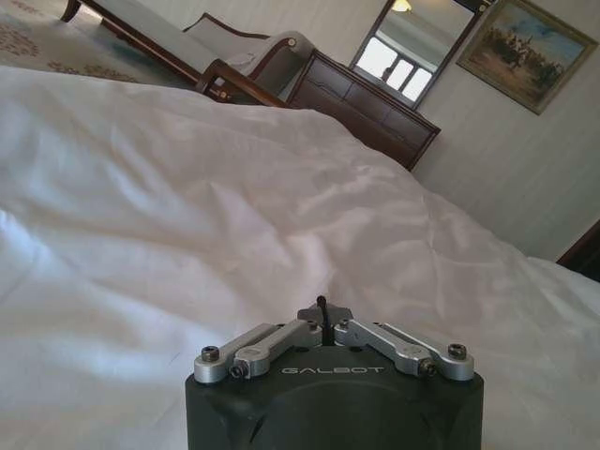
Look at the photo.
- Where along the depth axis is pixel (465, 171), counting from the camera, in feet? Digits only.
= 10.6
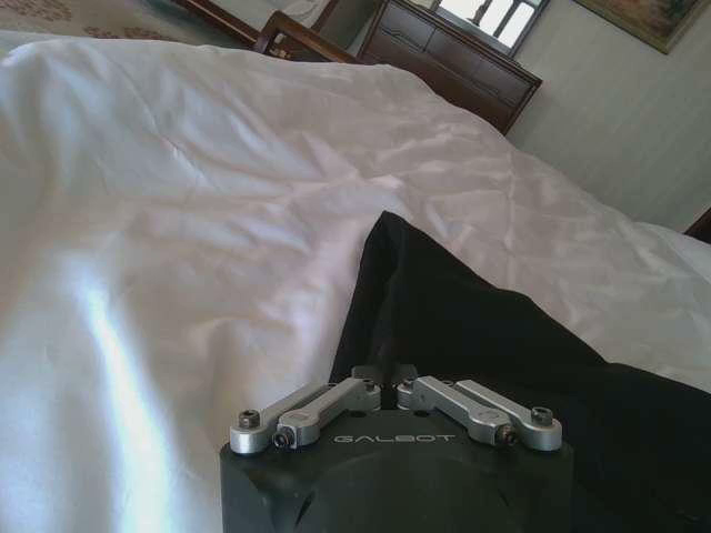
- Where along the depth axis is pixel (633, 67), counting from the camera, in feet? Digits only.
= 9.7
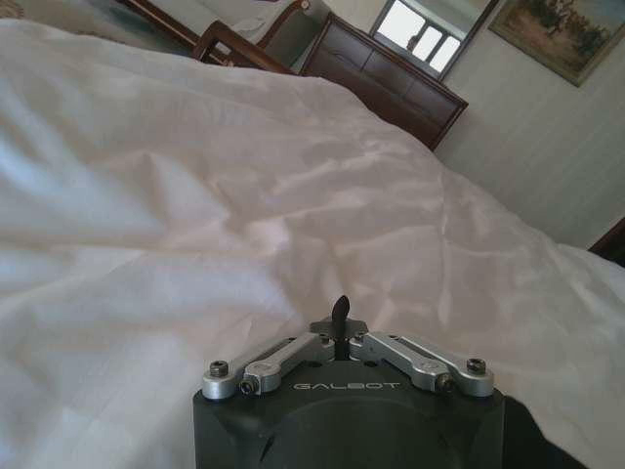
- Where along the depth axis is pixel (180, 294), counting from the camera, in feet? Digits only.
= 0.7
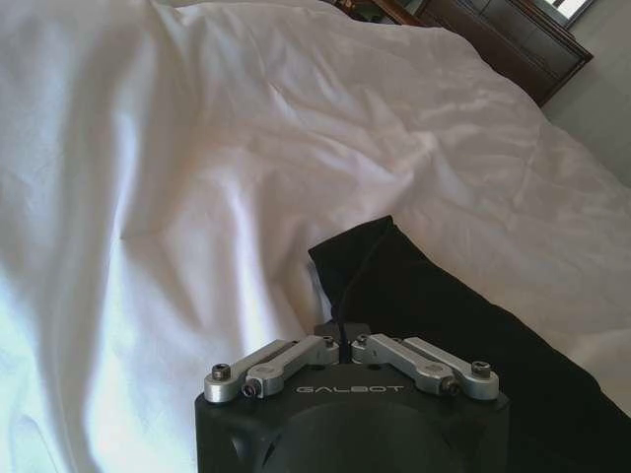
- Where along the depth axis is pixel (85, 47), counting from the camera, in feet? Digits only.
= 0.9
